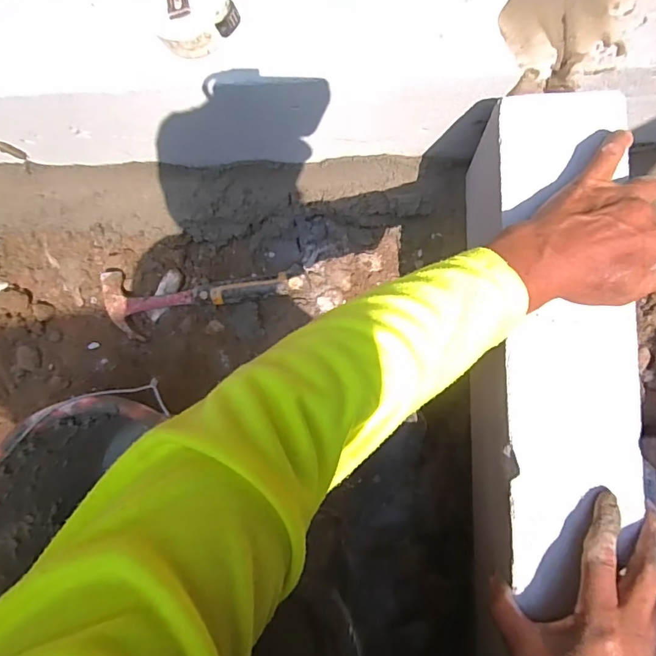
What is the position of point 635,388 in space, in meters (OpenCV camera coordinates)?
(0.240, 0.045, 0.346)

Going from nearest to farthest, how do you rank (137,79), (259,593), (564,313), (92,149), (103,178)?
1. (259,593)
2. (564,313)
3. (137,79)
4. (92,149)
5. (103,178)

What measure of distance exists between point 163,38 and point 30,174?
334 millimetres

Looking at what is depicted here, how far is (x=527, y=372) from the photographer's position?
35.9 cm

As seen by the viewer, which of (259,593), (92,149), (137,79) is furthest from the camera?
(92,149)

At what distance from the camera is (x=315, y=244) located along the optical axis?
625 millimetres

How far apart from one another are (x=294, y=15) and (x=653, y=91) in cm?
32.4

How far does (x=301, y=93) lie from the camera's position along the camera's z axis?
0.40 meters

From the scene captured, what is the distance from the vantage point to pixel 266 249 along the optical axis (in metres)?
0.65

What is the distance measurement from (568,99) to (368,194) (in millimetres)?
265

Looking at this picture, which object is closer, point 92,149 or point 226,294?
point 92,149

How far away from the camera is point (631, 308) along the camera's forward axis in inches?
13.45

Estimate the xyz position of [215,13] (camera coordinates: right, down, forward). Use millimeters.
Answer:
(-91, -257, 359)

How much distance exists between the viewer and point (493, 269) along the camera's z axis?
0.30m

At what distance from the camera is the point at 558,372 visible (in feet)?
1.18

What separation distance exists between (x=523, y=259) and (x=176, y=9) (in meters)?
0.34

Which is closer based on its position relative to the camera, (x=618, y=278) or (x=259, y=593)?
(x=259, y=593)

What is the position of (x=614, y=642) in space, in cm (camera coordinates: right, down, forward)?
(18.8, 20.4, 30.4)

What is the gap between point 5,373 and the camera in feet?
2.20

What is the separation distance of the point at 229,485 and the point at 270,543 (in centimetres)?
2.9

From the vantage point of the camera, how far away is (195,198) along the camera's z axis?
0.60m

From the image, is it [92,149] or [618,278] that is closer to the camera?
[618,278]

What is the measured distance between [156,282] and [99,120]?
25.0cm
